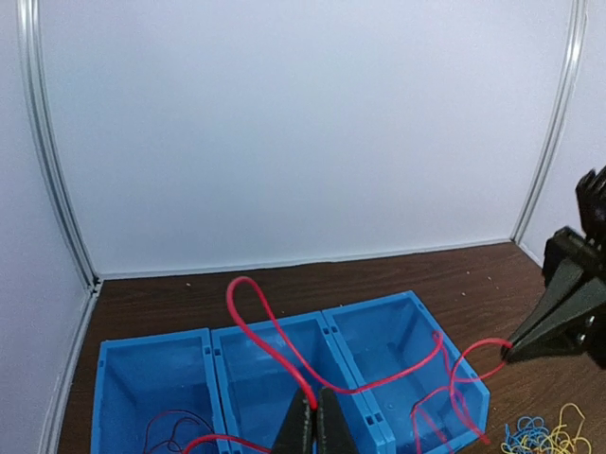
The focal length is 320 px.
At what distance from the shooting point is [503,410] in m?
0.399

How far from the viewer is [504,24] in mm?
512

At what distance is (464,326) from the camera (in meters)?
0.558

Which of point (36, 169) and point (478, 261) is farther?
point (478, 261)

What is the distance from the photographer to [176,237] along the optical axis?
2.050 ft

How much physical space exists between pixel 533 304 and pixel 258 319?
61.7 cm

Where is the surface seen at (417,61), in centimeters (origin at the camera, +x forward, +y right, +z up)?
(53.7, 20.7, 34.2)

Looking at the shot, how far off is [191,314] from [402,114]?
56.4cm

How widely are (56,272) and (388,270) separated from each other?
27.69 inches

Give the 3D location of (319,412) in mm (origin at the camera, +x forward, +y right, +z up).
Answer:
(75, 2, -46)

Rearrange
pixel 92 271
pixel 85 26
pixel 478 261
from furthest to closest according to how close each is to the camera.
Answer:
pixel 478 261 > pixel 92 271 > pixel 85 26

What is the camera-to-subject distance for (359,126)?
589 mm

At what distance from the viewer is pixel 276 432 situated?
1.236ft

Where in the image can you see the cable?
[276,354]

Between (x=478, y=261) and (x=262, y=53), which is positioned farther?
(x=478, y=261)

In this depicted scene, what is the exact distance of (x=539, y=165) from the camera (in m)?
0.747

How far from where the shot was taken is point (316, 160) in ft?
1.996

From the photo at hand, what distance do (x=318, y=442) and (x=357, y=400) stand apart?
0.942 ft
